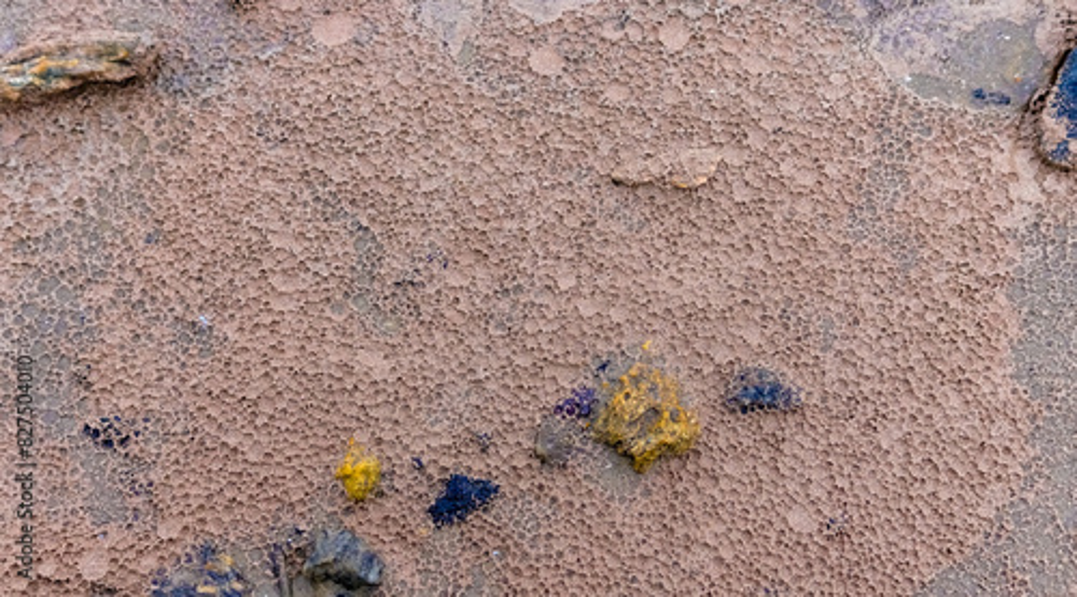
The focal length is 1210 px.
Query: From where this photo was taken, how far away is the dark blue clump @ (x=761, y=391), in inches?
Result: around 30.0 inches
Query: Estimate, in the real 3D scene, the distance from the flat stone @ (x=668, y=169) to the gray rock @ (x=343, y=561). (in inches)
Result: around 12.5 inches
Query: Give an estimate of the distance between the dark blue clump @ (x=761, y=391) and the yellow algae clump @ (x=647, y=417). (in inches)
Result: around 3.0 inches
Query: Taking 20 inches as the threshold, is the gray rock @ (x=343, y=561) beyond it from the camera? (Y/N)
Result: Y
